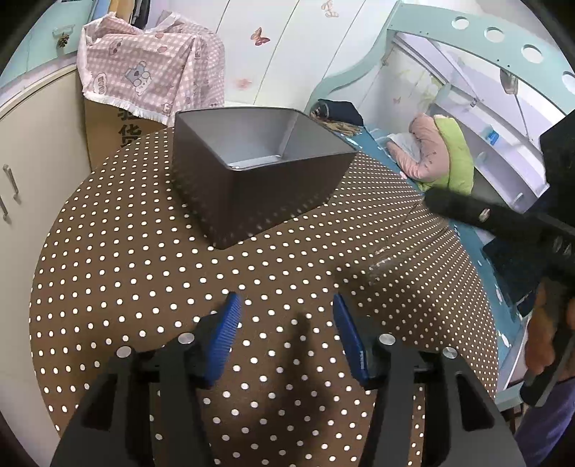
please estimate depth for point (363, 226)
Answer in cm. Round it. 24 cm
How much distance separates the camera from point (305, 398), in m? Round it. 0.11 m
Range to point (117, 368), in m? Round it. 0.05 m
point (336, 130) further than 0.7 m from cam Yes
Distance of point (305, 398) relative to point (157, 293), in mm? 111 mm
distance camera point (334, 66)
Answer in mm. 1194 mm
